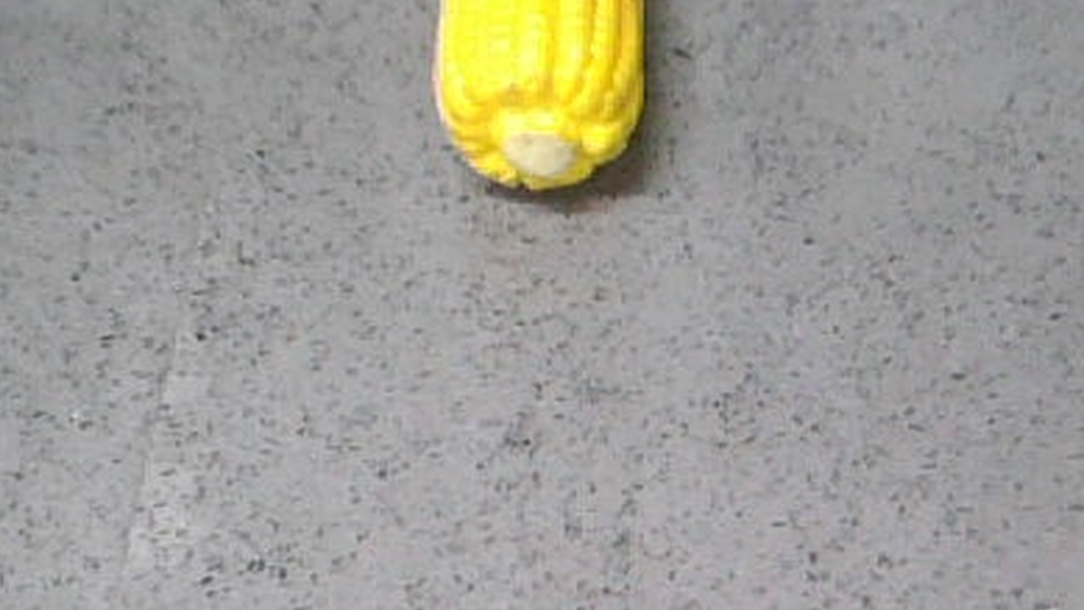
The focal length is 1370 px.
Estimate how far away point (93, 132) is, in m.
0.369
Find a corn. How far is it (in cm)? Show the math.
Position in the image: (539, 12)
Edge pixels: (441, 23), (642, 23)
Apparent span = 642 - 441 = 201 px
Physical span ≈ 4.9 cm
Depth = focal length · physical span / apparent span = 1370 · 4.9 / 201 = 33.4 cm
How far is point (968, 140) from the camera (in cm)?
36.2
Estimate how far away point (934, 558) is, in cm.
29.9
